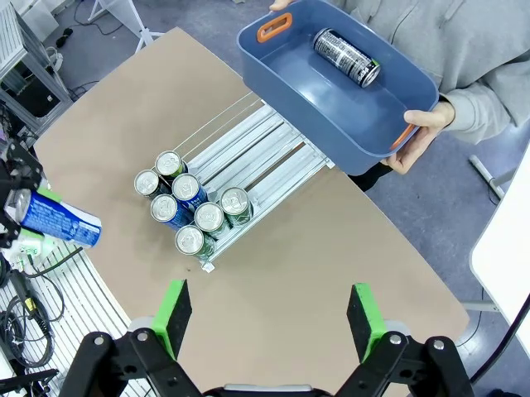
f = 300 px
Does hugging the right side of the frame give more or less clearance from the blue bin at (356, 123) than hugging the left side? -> Less.
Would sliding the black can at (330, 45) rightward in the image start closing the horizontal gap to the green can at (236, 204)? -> No.
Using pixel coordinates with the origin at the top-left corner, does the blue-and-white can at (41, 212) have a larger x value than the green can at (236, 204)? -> No.
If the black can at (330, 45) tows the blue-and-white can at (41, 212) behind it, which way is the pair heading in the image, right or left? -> Right.
